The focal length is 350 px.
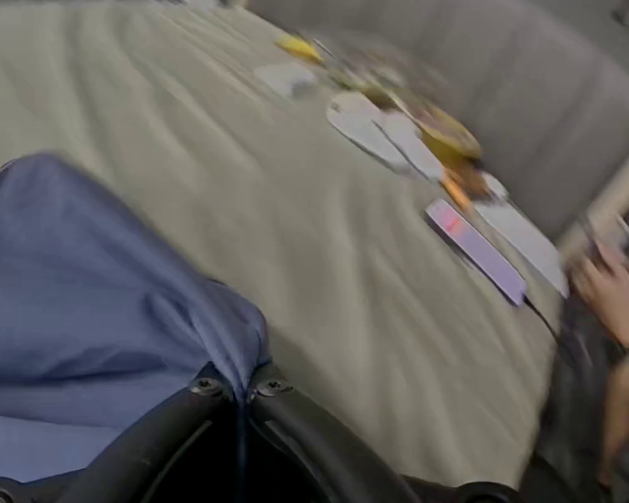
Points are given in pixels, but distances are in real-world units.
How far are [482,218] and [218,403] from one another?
0.513 metres

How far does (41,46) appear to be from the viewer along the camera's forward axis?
1.049 feet

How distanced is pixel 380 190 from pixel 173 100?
26.7 cm

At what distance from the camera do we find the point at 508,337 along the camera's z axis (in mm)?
345

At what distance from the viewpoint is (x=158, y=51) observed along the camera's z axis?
0.435m

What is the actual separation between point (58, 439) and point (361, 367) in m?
0.189

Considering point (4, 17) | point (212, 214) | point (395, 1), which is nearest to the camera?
point (212, 214)

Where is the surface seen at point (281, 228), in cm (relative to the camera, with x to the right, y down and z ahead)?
(-2.7, -1.9, 29.5)

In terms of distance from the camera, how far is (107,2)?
528 millimetres

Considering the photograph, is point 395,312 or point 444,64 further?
point 444,64

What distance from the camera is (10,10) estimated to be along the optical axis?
1.172 feet

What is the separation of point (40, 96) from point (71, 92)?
36 millimetres

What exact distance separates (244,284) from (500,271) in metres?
0.333

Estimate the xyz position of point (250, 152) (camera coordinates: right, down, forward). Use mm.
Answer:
(-64, -102, 350)

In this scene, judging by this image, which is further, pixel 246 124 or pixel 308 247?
pixel 246 124

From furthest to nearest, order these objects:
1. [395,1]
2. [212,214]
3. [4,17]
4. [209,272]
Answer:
[395,1], [4,17], [212,214], [209,272]

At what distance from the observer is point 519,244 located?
50.5cm

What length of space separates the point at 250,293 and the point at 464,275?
254mm

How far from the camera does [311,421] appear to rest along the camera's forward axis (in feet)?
0.265

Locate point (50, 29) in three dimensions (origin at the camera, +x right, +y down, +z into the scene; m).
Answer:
(-0.393, -0.339, 0.360)

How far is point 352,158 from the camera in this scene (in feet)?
1.451

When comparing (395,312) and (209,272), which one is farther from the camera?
(395,312)

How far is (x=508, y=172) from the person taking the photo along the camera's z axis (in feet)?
2.033
